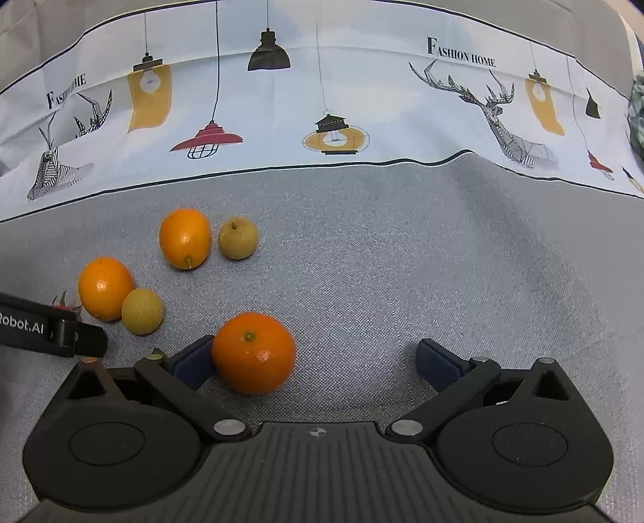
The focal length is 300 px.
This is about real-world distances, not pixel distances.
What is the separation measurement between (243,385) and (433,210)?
0.18 metres

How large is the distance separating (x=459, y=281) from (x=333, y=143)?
183 mm

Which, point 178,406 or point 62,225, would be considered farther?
point 62,225

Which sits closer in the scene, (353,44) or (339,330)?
(339,330)

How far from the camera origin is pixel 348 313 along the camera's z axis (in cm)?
16.1

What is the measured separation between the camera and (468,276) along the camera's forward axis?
175 millimetres

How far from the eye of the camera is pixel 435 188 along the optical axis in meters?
0.23

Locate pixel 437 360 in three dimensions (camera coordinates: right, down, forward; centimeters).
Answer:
(4.6, 3.6, 10.8)

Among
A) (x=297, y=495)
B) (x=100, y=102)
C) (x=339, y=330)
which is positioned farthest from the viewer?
(x=100, y=102)

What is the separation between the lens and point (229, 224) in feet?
0.58

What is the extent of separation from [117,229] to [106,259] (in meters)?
0.07

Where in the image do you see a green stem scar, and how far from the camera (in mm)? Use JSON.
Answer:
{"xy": [250, 336], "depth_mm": 123}

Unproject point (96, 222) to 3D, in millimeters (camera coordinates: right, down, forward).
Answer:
(-200, -42, 213)

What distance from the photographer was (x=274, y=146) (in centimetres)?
27.8

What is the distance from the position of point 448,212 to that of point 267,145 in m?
0.18

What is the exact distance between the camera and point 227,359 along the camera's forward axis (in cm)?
12.1

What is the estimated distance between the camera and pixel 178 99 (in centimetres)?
32.2

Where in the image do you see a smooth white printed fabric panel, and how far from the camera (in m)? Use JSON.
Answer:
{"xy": [322, 100], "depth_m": 0.325}

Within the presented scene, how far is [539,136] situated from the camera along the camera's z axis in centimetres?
32.9
